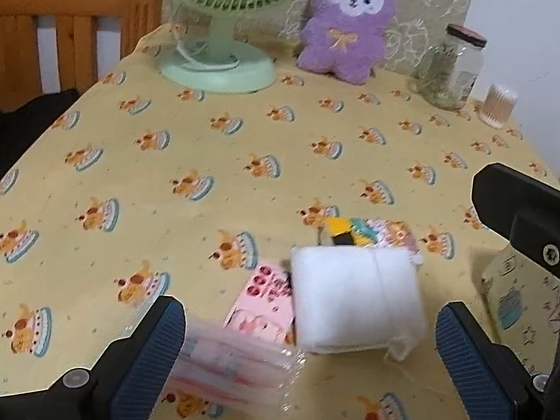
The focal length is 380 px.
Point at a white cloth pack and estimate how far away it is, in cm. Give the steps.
Pixel: (357, 299)
Edges: (358, 246), (358, 350)
Size in pixels = 350 - 246 = 104 px
True size ≈ 7.0 cm
Distance from the camera = focal length · true size / size in pixels = 380 · 7.0 / 104 = 25.6 cm
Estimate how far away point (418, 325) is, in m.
0.24
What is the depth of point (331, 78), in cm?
59.3
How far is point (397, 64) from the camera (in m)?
0.69
